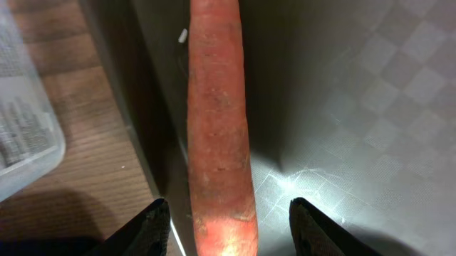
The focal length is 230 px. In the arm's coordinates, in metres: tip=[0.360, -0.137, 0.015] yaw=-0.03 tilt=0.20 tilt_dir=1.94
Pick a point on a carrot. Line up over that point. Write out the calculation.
Carrot: pixel (225, 228)
Going straight down, the gripper lands at: (227, 210)
Gap right in the picture: about -0.001 m
Gap up in the picture: about -0.007 m
Picture right, in the arm's axes = (cos(yaw), sin(yaw)) = (cos(-0.03), sin(-0.03)) = (1.000, -0.030)
Picture up, in the arm's axes = (-sin(yaw), cos(yaw)) = (0.030, 1.000)
Move = gap right * picture right + gap up * picture up = -0.001 * (1.000, -0.030) + (-0.007) * (0.030, 1.000) = (-0.001, -0.007) m
New position = tip + move = (0.360, -0.137) + (-0.001, -0.007) = (0.359, -0.144) m
Length of the move = sqrt((-0.001)^2 + (-0.007)^2) = 0.007 m
Lined up before moving (within 0.02 m)? 0.007 < 0.02, so yes
